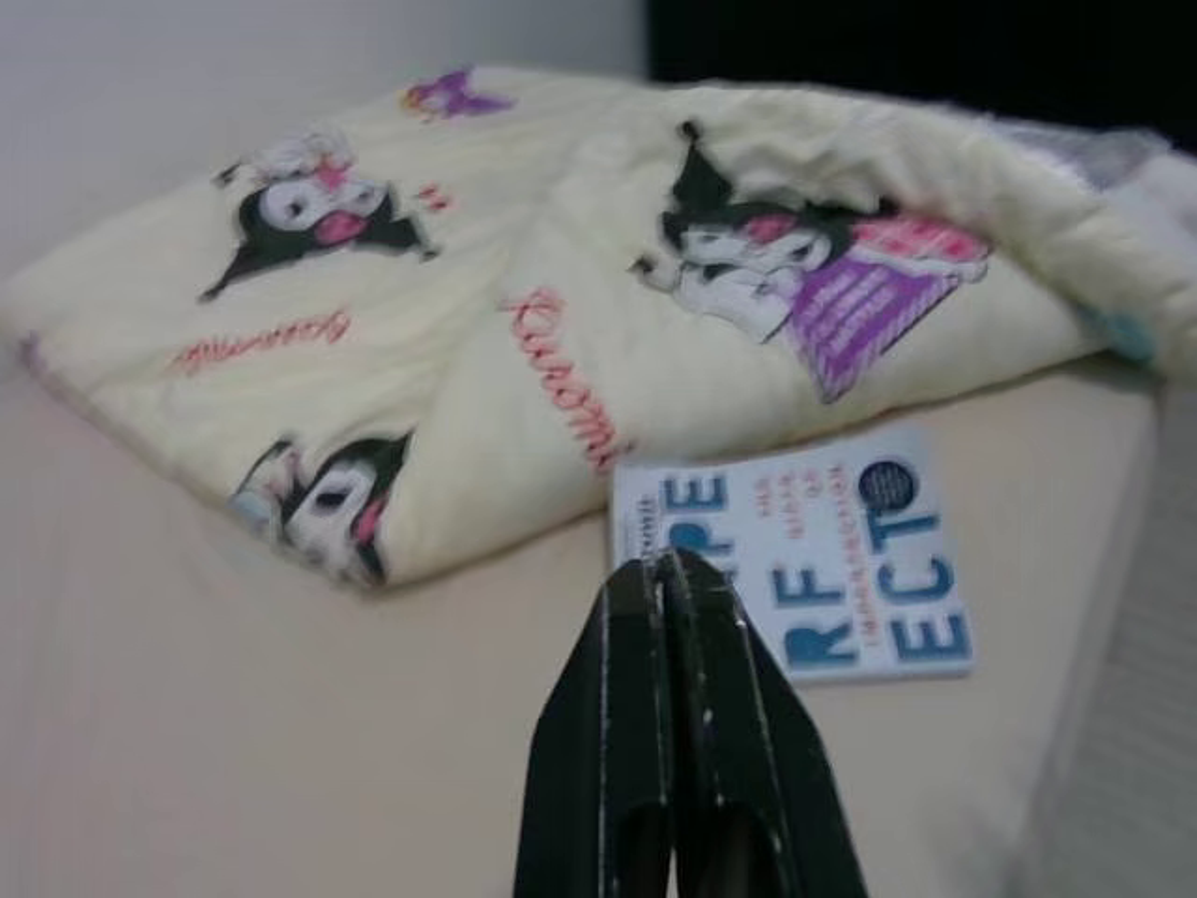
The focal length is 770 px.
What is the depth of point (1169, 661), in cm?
43.0
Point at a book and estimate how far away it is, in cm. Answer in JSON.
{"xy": [823, 564], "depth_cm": 46.5}
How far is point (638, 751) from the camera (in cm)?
7.2
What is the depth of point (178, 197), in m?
0.758
